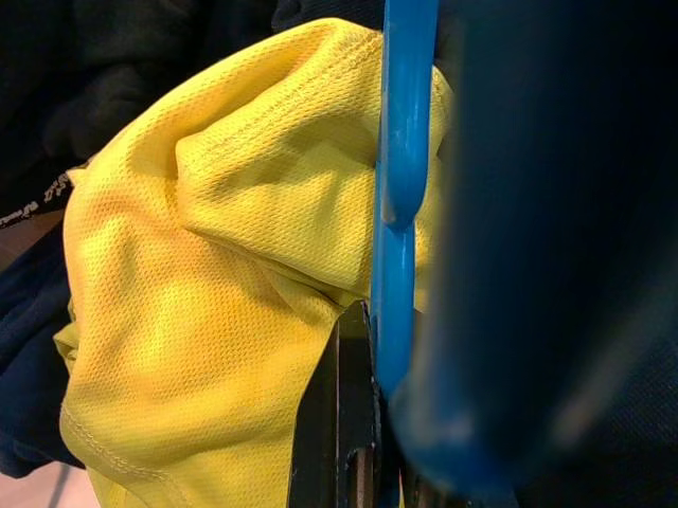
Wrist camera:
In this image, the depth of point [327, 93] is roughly 10 cm.
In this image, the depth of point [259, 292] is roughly 12 cm.
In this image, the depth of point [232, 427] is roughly 11 cm.
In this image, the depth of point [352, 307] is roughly 9 cm.
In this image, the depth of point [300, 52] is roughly 11 cm.
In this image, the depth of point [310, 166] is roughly 11 cm.
